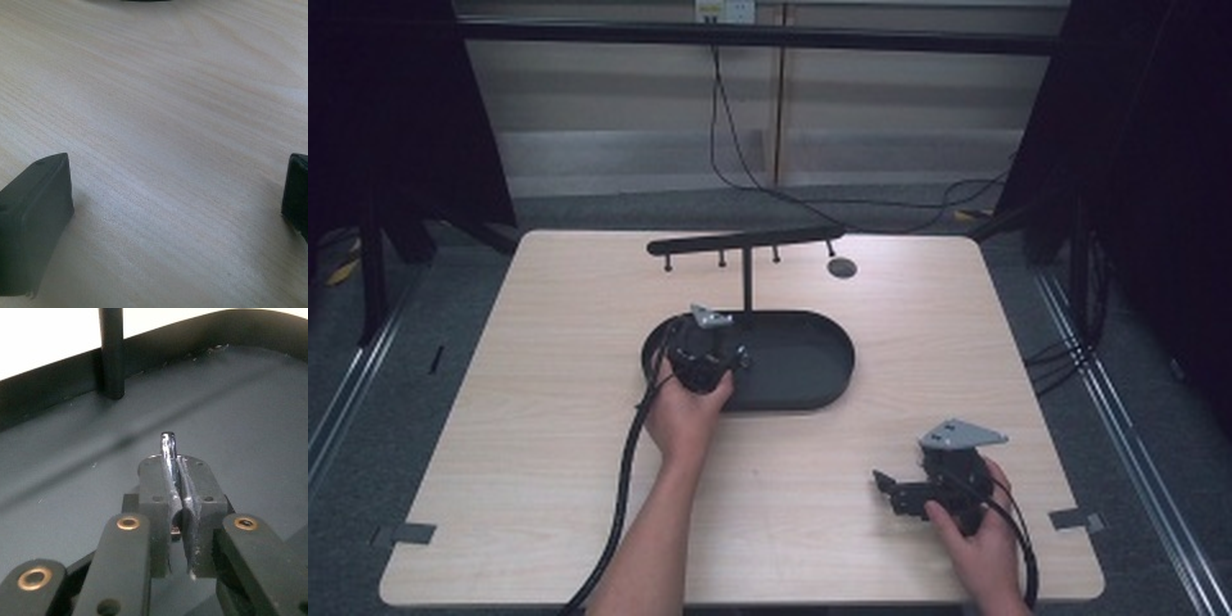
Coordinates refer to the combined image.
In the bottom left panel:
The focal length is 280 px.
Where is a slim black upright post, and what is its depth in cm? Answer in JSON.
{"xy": [110, 352], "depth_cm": 14.7}
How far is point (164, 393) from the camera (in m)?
0.181
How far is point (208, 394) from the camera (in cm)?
18.3
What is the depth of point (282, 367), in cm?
20.2
